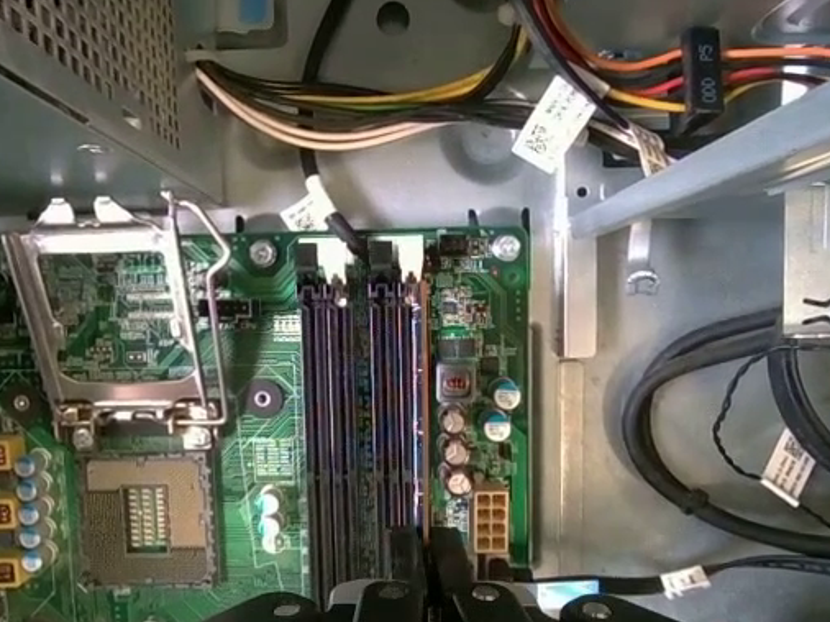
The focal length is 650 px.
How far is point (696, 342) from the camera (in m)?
0.200
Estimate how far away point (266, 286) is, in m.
0.194
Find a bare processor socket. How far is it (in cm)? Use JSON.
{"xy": [146, 519], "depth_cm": 20.1}
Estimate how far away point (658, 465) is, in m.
0.206
